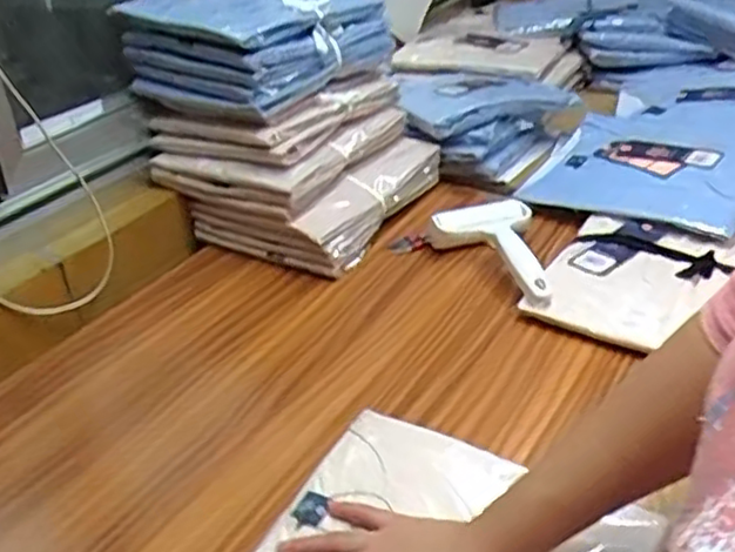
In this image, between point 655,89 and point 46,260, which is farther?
point 655,89

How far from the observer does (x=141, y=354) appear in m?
0.775

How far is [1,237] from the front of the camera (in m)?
0.792

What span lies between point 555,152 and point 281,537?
2.292ft

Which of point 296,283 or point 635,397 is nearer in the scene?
point 635,397

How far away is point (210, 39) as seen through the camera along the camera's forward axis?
814mm

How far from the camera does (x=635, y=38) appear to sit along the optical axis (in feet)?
4.173

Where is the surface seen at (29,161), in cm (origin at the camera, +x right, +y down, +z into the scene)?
(-36.5, -12.4, 81.6)

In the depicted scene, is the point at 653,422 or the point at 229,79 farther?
the point at 229,79

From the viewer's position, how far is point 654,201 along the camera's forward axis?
35.32 inches

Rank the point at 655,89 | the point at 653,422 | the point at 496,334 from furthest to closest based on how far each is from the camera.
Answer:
the point at 655,89
the point at 496,334
the point at 653,422

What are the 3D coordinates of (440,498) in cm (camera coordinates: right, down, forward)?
(5.8, 17.5, 59.4)

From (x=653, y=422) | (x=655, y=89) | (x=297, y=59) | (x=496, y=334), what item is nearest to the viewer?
(x=653, y=422)

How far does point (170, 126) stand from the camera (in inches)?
36.21

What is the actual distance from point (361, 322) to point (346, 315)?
2.0 cm

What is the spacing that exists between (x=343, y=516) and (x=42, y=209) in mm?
501

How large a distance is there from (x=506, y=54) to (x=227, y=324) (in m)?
0.712

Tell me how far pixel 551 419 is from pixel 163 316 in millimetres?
430

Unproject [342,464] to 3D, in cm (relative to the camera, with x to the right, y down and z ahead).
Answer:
(-2.0, 15.1, 60.4)

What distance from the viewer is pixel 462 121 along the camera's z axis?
3.316ft

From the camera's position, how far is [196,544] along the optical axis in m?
0.570

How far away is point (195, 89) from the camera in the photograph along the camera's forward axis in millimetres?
867

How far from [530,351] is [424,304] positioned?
5.27 inches
